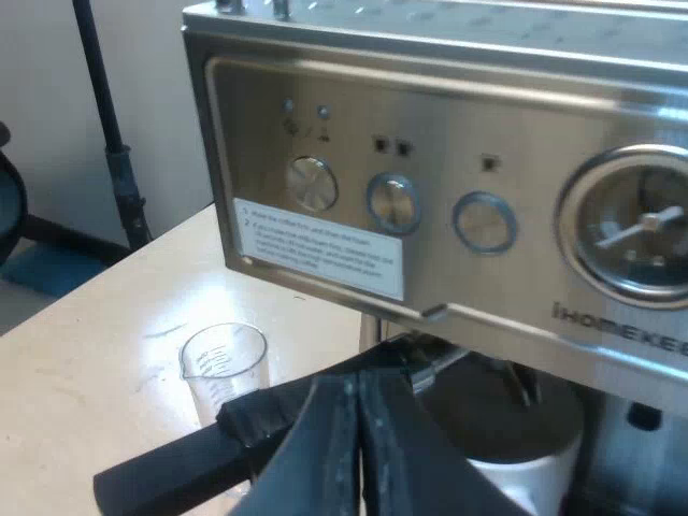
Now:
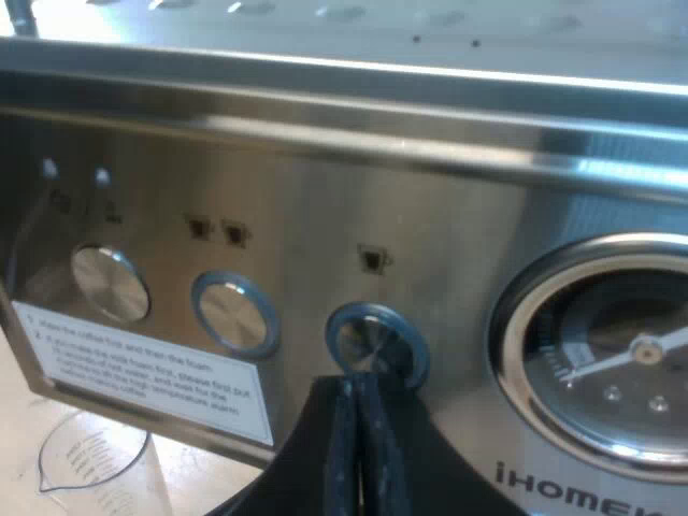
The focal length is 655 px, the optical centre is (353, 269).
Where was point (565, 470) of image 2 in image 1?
[599, 305]
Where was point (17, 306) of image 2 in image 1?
[237, 202]
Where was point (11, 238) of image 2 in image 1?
[248, 152]
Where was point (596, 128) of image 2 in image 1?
[628, 84]
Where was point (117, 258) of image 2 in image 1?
[320, 165]
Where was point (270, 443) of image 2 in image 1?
[400, 299]
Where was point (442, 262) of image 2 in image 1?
[533, 165]
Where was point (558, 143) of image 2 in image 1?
[607, 92]
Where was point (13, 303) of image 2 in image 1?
[234, 199]
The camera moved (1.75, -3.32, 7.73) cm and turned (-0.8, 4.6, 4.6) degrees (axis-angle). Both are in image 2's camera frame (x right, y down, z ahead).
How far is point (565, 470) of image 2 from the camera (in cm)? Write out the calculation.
Same point in image 1: (599, 305)
Lens distortion: small
Corrected for the turn = (599, 305) rotated by (0.8, -4.6, -4.6) degrees = (542, 278)
Parallax in y = 278 - 470 = -192 px
Pixels from centre = 278 - 269 = 9 px
Depth = (focal length * move down - pixels from centre * move ahead) / parallax = (655 * (-3.32) - 9 * 7.73) / (-192) = (-2174.6 - 69.57) / (-192) = -2244.17 / (-192) = 11.7 cm
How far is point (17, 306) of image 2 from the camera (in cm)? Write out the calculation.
Same point in image 1: (237, 202)
Lens distortion: small
Corrected for the turn = (237, 202) rotated by (0.8, -4.6, -4.6) degrees = (176, 203)
Parallax in x = 176 - 17 = 159 px
Pixels from centre = 176 - 353 = -177 px
Depth = (focal length * move right - pixels from centre * move ahead) / parallax = (655 * 1.75 - (-177) * 7.73) / 159 = (1146.25 - (-1368.21)) / 159 = 2514.46 / 159 = 15.8 cm
